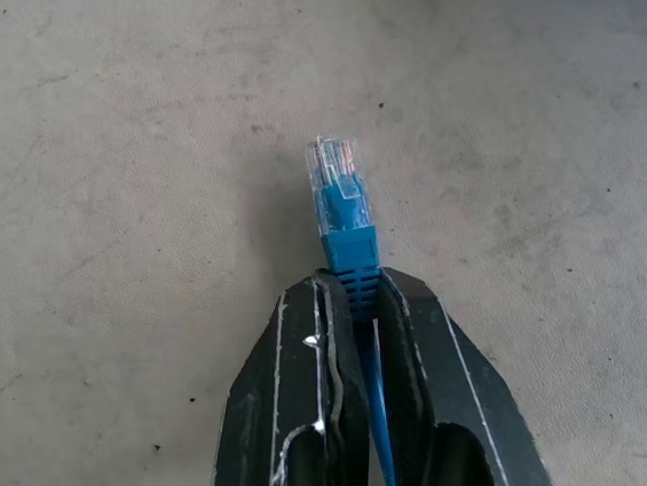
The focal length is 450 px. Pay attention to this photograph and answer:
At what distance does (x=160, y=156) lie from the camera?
111 mm

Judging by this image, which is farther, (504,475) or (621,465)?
(621,465)

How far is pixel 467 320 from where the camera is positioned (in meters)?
0.106

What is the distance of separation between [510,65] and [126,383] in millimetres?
122

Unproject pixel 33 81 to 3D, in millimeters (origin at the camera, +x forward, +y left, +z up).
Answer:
(116, 78, 43)

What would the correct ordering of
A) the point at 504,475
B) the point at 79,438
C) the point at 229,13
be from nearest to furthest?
the point at 504,475 → the point at 79,438 → the point at 229,13

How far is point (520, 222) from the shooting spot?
110mm

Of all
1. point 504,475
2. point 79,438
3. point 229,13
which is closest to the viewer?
point 504,475

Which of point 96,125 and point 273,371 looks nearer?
point 273,371

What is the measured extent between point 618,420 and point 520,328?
27 millimetres

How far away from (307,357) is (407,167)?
0.062m

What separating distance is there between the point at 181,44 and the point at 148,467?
0.341 feet

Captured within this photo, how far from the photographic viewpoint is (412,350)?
0.227 feet

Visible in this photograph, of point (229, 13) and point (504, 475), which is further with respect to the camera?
point (229, 13)

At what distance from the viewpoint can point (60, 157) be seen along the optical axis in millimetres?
111

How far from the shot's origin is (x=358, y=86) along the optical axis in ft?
0.383

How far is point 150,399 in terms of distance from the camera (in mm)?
98

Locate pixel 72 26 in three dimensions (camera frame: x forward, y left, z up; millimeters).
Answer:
(120, 69, 60)

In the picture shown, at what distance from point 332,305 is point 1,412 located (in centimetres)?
8.0

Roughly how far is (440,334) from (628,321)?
0.061m

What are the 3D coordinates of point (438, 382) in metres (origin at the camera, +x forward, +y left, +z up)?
(0.064, -0.016, -0.020)

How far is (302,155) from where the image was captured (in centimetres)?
11.3

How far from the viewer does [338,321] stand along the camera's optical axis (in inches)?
2.98
